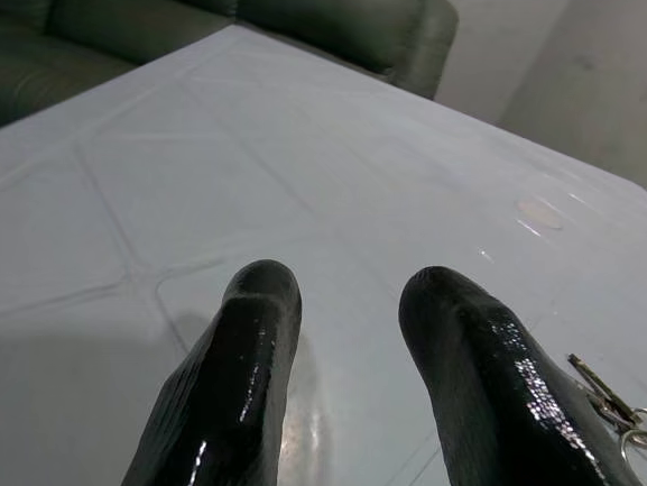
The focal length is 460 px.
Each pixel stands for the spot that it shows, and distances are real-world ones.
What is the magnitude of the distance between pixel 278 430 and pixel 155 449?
0.078 ft

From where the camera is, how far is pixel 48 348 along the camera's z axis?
134mm

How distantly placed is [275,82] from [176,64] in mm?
118

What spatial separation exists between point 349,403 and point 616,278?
0.327m

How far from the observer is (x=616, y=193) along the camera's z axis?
2.317 ft

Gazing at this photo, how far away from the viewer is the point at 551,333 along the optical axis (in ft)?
0.858

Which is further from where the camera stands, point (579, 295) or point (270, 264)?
point (579, 295)

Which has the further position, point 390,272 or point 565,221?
point 565,221

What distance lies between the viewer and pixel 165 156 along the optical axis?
0.266 metres

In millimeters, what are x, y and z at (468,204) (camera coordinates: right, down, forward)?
(128, -34, 401)

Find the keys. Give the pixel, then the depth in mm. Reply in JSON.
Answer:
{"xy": [619, 405], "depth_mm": 218}

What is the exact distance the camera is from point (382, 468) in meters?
0.147

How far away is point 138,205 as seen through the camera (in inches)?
8.43

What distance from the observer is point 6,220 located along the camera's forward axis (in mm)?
170

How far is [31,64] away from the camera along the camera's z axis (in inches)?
38.51

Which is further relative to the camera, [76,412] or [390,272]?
[390,272]

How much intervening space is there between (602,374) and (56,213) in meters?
0.282

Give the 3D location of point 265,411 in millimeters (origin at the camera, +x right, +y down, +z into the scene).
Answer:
(-8, 23, 61)
